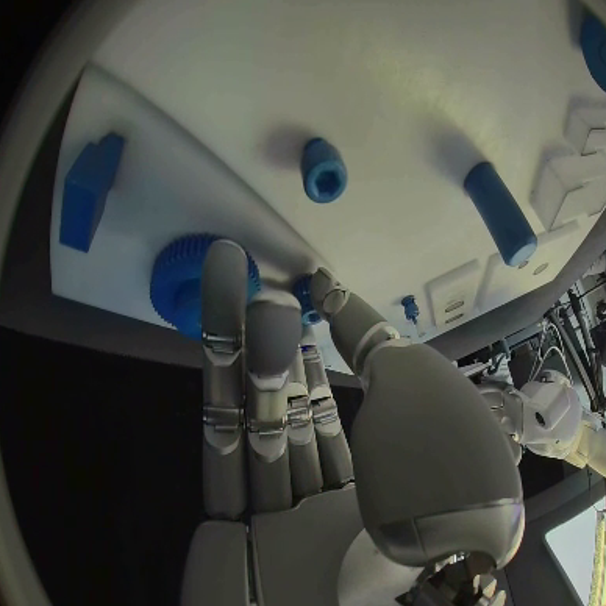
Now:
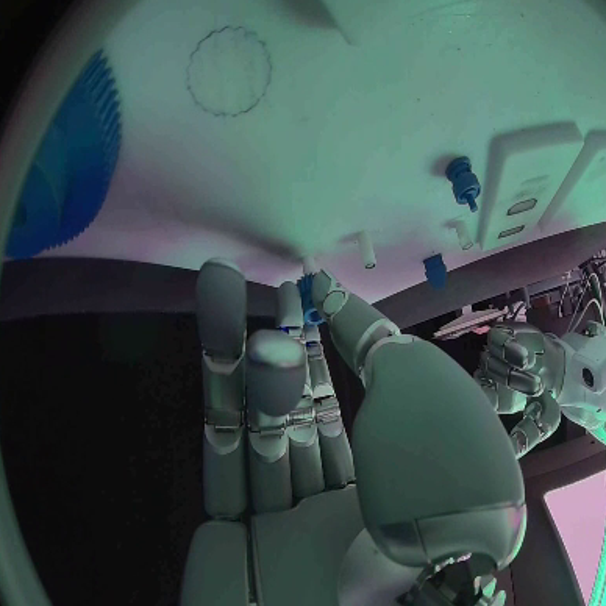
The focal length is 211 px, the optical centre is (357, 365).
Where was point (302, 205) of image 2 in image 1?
[324, 326]
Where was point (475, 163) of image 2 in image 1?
[416, 295]
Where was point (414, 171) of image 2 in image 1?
[382, 306]
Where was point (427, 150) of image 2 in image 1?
[388, 298]
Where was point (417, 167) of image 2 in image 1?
[384, 305]
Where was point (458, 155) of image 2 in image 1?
[405, 295]
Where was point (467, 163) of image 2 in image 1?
[411, 297]
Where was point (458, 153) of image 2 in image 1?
[405, 295]
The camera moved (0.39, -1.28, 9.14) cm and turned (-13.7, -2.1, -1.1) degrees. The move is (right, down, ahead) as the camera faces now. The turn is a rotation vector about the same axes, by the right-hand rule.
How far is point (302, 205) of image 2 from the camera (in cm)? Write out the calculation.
Same point in image 1: (324, 326)
Lens distortion: too large to triangulate
Estimated depth: about 8.5 cm
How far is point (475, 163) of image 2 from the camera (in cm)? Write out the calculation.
Same point in image 1: (416, 295)
Lens distortion: too large to triangulate
Estimated depth: about 7.7 cm
